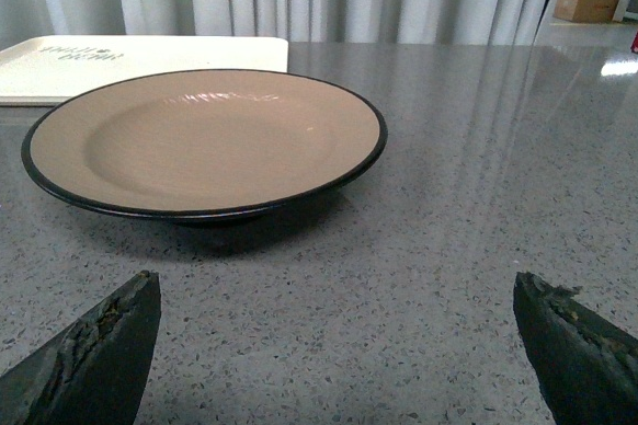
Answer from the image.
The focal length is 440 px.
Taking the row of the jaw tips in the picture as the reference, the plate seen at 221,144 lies above it.
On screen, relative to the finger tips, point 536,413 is lower.
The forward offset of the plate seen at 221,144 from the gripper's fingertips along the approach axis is 22cm.
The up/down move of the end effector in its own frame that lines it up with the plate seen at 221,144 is 6cm down.
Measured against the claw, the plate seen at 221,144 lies left.
